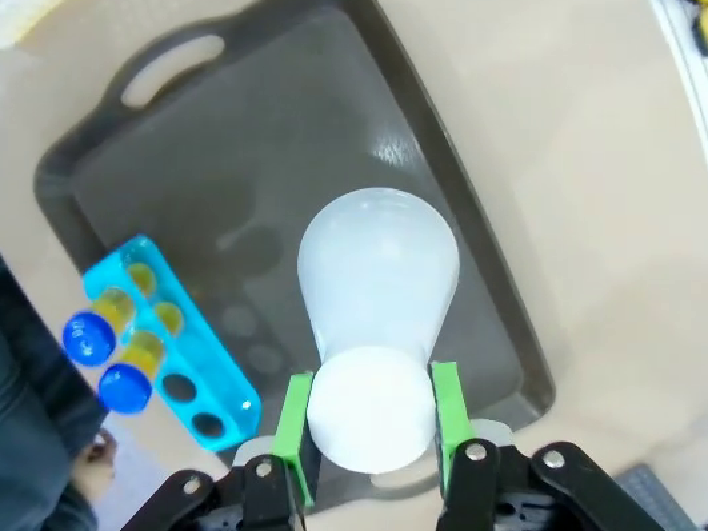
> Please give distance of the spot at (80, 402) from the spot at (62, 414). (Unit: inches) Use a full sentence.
The straight-line distance between the spot at (80, 402) and the spot at (62, 414) is 1.4 inches.
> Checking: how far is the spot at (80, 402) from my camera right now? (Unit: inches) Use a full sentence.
The depth of the spot at (80, 402) is 19.9 inches.
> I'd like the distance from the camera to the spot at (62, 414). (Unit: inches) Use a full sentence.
The distance from the camera to the spot at (62, 414) comes out to 18.5 inches.
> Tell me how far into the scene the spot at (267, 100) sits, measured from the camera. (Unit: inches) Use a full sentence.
The distance between the lens and the spot at (267, 100) is 12.7 inches.
